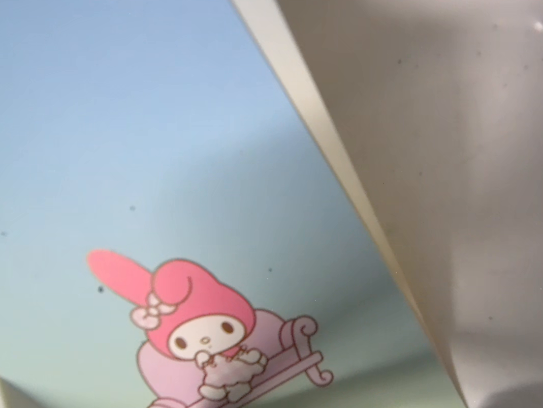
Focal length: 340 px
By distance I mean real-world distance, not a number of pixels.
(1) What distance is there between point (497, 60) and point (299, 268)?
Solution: About 6.4 cm, straight-line.
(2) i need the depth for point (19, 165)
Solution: Depth: 7.2 cm.
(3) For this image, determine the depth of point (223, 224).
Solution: The camera is 7.2 cm from point (223, 224).
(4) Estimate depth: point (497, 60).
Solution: Close to 7.5 cm.
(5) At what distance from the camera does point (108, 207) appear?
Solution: About 7.3 cm.
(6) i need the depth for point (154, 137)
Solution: About 6.7 cm.
